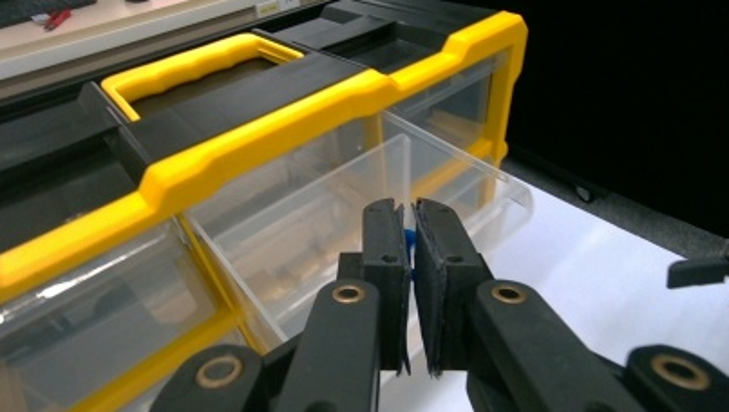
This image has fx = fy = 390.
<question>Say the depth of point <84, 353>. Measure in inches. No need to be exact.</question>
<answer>7 in</answer>
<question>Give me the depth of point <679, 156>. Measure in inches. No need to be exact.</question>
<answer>41 in</answer>
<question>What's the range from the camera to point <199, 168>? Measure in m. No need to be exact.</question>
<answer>0.17 m</answer>
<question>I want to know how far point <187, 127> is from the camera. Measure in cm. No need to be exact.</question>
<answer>19 cm</answer>
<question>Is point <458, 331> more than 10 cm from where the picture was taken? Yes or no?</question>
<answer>No</answer>
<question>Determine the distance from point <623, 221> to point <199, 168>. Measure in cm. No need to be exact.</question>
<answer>146 cm</answer>
